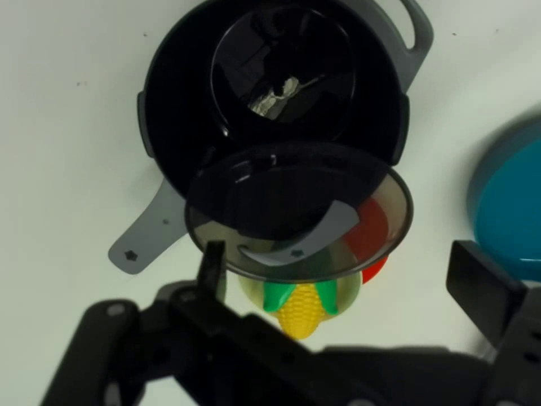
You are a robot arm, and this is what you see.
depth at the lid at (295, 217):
8 in
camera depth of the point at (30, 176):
12 in
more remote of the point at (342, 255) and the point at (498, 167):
The point at (498, 167)
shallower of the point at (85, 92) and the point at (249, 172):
The point at (249, 172)
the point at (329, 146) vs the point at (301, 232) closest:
The point at (329, 146)
